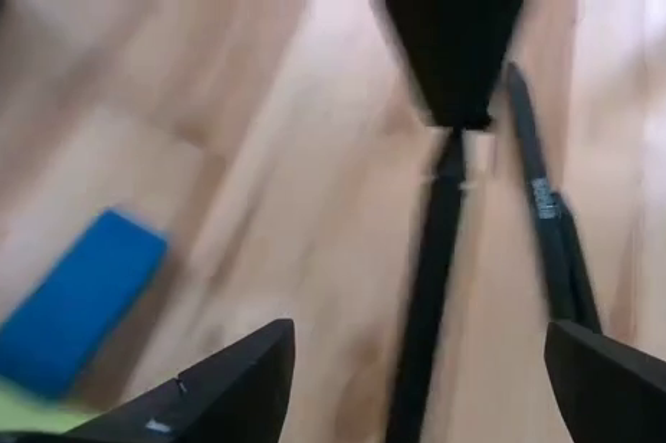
What does the small blue block measure across? Measure in mm. Roughly is fine.
approximately 20 millimeters

Depth estimate for the small blue block, please. Measure in mm. Roughly is fine.
approximately 118 millimeters

